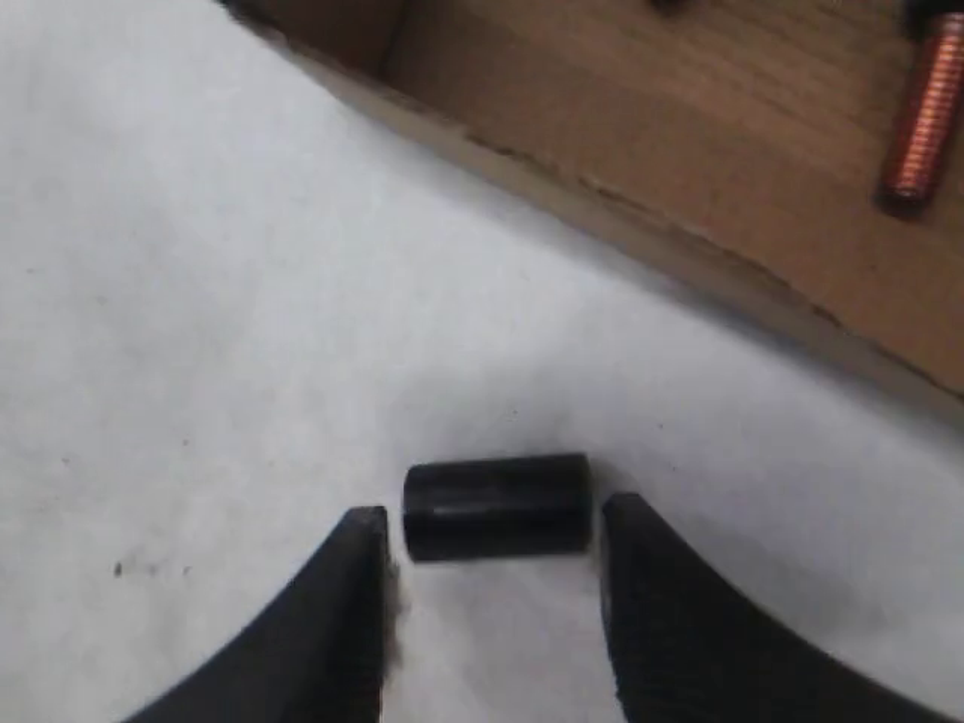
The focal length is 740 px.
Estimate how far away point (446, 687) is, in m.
0.143
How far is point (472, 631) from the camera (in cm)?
14.1
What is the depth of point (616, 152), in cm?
13.5
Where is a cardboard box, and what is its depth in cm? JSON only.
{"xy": [678, 198], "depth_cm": 13.5}
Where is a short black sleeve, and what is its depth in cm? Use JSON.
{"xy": [497, 508], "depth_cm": 12.6}
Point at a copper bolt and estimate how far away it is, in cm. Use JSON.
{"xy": [922, 113], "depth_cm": 12.7}
